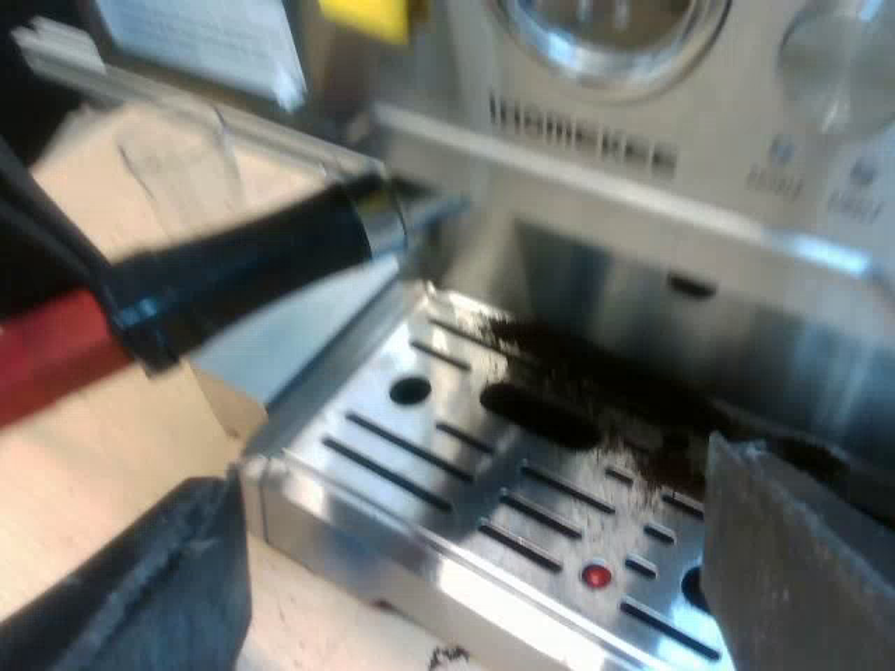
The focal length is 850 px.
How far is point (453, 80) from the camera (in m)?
0.177
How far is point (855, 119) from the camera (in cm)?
13.6
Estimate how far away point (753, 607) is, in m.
0.100
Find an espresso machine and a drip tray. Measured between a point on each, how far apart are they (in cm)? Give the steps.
Espresso machine: at (585, 439), depth ≈ 35.5 cm
Drip tray: at (508, 513), depth ≈ 33.5 cm
Gap across the image ≈ 4.3 cm
Depth gap = 35.5 − 33.5 = 2.0 cm
Distance = √(gap across the image² + depth gap²) = √(4.3² + 2.0²) = 4.7 cm
